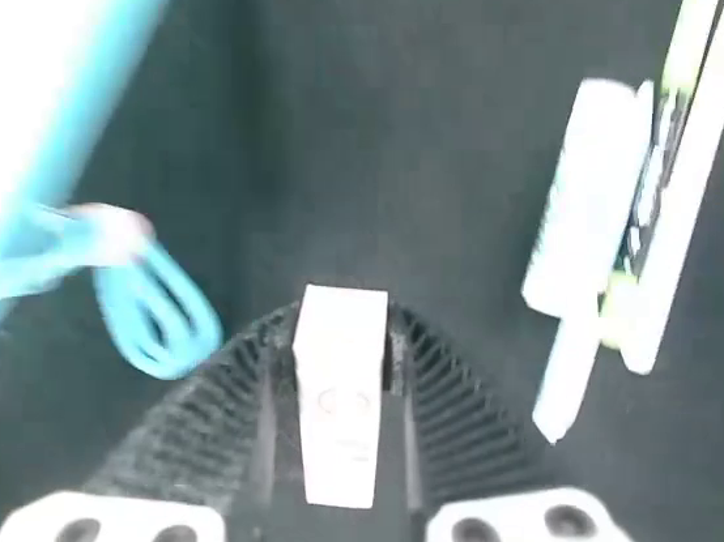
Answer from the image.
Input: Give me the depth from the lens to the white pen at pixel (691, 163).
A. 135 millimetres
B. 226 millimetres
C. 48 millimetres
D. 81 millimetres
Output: B
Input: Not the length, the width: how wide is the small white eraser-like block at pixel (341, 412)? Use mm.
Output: 18 millimetres
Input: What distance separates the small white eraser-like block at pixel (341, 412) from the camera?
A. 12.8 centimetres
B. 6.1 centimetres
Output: A
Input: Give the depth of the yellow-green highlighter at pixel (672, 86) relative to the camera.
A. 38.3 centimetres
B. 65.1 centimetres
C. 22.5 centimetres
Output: C
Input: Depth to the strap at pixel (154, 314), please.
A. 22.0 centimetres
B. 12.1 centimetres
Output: A
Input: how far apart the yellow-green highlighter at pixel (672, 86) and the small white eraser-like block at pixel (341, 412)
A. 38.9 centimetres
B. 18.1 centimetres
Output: B
